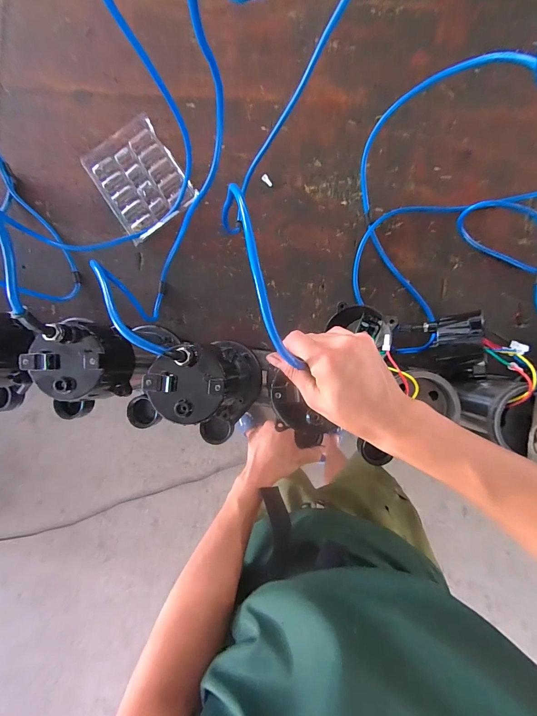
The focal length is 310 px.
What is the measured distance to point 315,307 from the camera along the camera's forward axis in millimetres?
555

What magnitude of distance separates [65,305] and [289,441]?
47.6cm

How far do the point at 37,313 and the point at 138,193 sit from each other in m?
0.28

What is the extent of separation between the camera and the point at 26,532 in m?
1.48

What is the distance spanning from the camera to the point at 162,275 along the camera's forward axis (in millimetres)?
557

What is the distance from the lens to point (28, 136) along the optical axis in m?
0.58

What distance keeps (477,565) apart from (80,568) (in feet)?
6.01

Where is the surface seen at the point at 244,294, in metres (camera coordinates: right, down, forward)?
(-0.043, -0.113, 0.564)

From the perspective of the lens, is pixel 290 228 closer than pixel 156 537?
Yes

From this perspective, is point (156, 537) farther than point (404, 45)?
Yes

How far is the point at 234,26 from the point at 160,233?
1.294 feet

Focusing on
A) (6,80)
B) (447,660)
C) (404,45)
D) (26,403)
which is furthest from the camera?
(26,403)

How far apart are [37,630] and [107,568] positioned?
1.576ft

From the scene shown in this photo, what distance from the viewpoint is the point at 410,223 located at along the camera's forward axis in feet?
1.78

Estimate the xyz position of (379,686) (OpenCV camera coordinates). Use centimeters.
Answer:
(7.0, 20.6, 19.8)

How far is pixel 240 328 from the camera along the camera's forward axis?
562 mm

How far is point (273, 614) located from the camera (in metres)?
0.31

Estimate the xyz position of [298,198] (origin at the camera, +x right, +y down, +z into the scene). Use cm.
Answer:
(5.3, -28.0, 55.4)

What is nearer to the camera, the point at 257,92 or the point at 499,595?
the point at 257,92

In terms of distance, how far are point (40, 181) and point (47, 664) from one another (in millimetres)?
2143

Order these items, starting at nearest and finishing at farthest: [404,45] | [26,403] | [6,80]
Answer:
[404,45] < [6,80] < [26,403]

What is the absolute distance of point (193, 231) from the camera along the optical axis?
564mm

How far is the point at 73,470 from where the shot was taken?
1430mm
